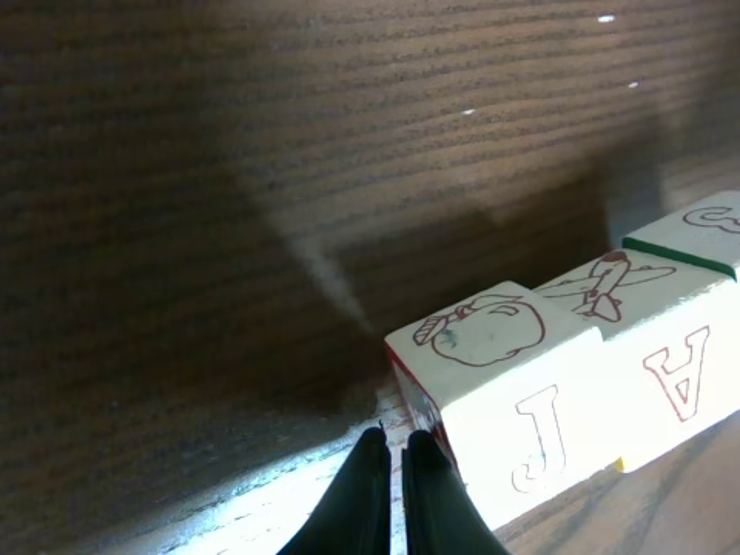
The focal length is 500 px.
1. Please tell me whether the surface at (144,321) or the surface at (736,171) is farther from the camera.
Options: the surface at (736,171) | the surface at (144,321)
the surface at (736,171)
2. Camera-to-surface at (497,97) range?
Options: 26 millimeters | 103 millimeters | 52 millimeters
103 millimeters
3. the depth at the surface at (301,245)?
Options: 91 millimeters | 182 millimeters
91 millimeters
4. I'd like the distance from the camera to the surface at (669,393).
Options: 142 millimeters | 88 millimeters
88 millimeters
5. Report the depth value at the surface at (247,504).
Options: 96 millimeters | 60 millimeters
96 millimeters
6. Give me the depth of the surface at (341,145).
Options: 418 millimeters | 194 millimeters | 90 millimeters | 42 millimeters
90 millimeters
7. What's the length of the vector from the surface at (497,97) to the surface at (341,145)?
Options: 19 millimeters | 10 millimeters | 37 millimeters
37 millimeters
